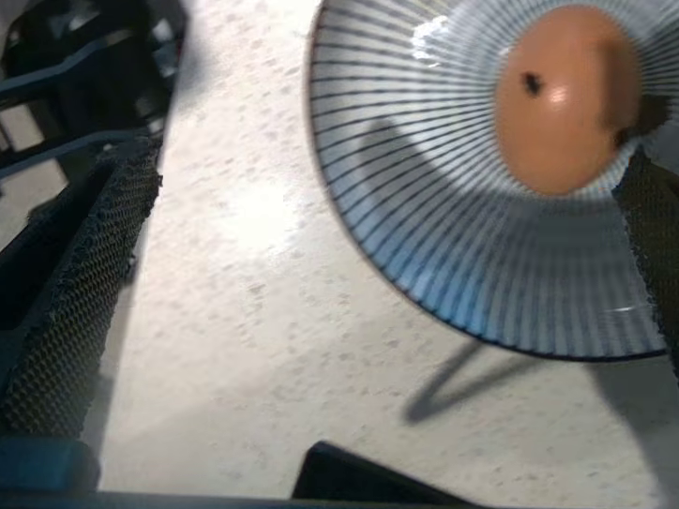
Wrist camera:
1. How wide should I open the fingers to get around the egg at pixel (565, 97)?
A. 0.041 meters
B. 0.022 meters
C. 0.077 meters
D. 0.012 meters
A. 0.041 meters
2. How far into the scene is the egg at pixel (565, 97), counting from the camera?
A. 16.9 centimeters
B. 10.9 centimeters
A. 16.9 centimeters
